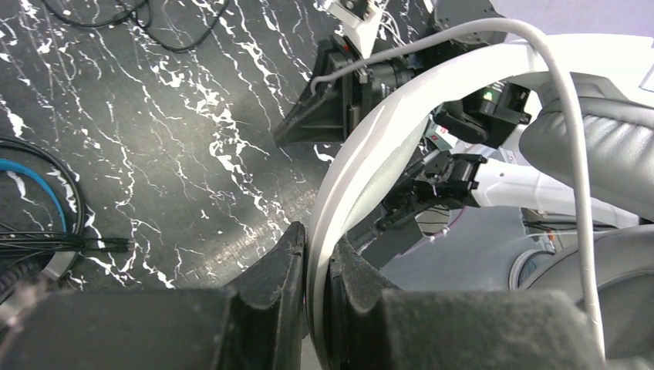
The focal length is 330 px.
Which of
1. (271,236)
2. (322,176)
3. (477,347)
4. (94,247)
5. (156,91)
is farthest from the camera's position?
(322,176)

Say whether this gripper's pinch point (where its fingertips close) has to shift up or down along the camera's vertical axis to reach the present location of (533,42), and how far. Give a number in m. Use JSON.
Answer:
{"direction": "up", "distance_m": 0.060}

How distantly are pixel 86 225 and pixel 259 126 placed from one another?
27.1 cm

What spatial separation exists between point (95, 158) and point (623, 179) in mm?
510

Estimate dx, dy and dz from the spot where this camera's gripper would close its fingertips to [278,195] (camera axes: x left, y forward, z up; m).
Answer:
(0.065, 0.389, 0.006)

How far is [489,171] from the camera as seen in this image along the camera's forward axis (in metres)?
0.512

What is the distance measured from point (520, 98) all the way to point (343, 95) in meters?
0.183

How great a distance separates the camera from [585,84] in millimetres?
105

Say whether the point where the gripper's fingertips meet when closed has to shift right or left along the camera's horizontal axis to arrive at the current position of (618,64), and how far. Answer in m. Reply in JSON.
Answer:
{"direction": "right", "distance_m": 0.088}

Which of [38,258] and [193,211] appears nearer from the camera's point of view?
[38,258]

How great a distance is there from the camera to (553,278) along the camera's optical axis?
0.631 ft

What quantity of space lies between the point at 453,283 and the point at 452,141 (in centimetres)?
29.5

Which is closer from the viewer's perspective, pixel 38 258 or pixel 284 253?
pixel 284 253

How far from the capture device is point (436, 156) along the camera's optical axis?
0.670 metres

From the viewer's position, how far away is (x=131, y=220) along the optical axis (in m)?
0.446

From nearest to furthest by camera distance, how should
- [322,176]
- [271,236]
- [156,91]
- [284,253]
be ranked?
[284,253] → [156,91] → [271,236] → [322,176]

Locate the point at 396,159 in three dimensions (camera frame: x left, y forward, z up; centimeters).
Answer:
(-2.5, 11.2, 1.0)

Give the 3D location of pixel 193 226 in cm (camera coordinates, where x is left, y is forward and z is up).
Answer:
(18.3, 48.0, -5.5)

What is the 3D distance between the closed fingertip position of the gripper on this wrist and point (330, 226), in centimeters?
4.8

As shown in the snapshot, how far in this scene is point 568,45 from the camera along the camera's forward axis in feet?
0.316

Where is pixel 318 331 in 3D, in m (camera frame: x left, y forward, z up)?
(0.001, 0.103, -0.045)

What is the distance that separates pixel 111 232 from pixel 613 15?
81.0cm

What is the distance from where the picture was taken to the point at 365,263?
0.095m

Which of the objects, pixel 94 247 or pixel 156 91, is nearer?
pixel 94 247

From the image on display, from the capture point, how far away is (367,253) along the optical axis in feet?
1.987

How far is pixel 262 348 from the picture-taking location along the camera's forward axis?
4.9 cm

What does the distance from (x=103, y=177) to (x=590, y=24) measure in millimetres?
782
